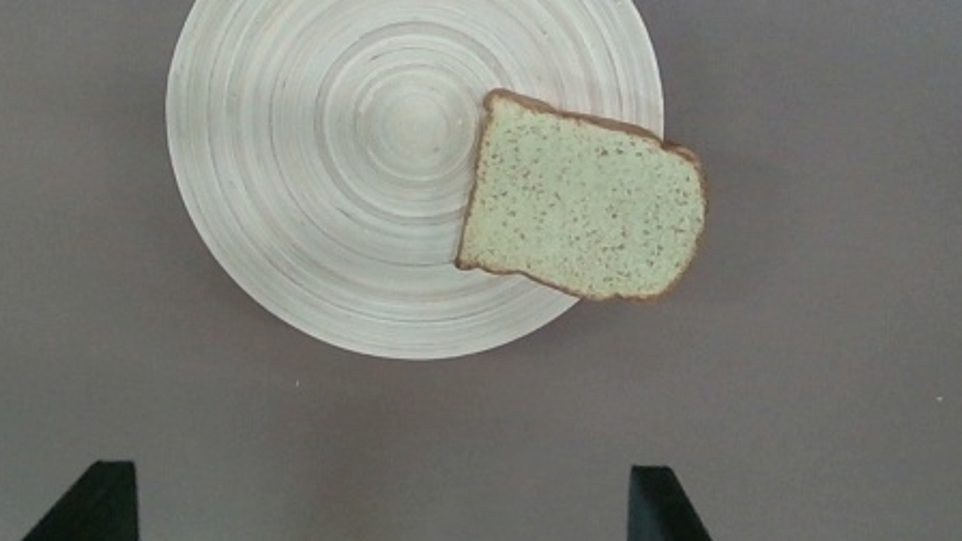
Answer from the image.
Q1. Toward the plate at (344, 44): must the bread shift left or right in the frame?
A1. Left

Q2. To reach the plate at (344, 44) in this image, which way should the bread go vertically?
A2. Up

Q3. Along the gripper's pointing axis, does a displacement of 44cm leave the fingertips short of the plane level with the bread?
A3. No

